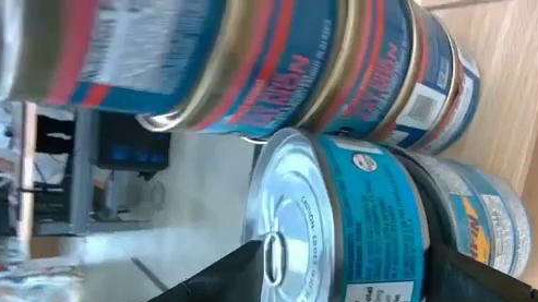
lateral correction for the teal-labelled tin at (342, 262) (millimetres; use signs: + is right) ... -2
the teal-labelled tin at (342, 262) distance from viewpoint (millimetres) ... 96
